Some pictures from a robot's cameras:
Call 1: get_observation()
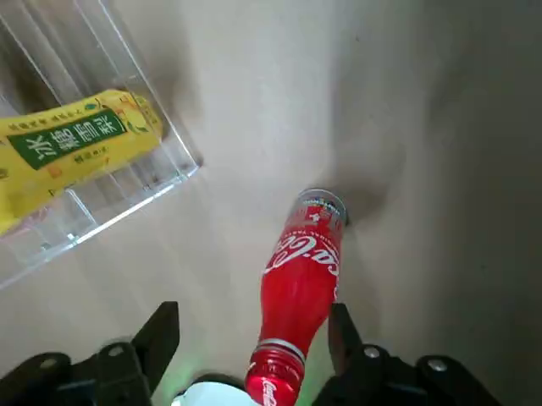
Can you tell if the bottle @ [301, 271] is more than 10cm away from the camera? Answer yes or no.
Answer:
yes
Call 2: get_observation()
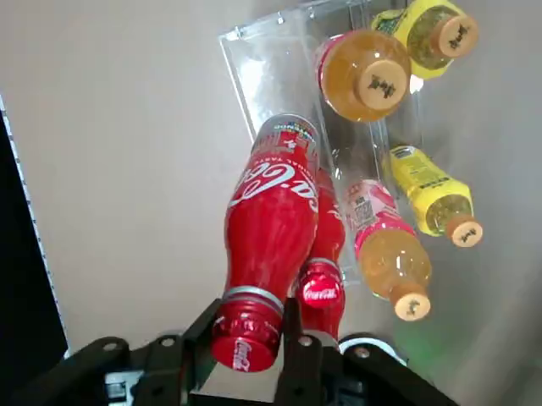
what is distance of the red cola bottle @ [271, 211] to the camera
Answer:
15.9cm
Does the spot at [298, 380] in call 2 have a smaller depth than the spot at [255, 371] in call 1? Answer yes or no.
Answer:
yes
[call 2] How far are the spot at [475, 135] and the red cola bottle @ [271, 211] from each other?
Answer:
46.8cm
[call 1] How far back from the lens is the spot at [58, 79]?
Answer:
32.2cm
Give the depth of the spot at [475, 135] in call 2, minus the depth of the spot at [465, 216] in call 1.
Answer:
21.2cm
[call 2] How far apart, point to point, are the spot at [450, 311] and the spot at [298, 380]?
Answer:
68.1cm
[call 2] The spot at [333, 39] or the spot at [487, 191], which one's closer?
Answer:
the spot at [333, 39]
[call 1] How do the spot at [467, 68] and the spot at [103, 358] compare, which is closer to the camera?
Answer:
the spot at [103, 358]
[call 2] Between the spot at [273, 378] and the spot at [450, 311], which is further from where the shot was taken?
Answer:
the spot at [273, 378]
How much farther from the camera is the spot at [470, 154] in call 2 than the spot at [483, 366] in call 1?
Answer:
15.4cm
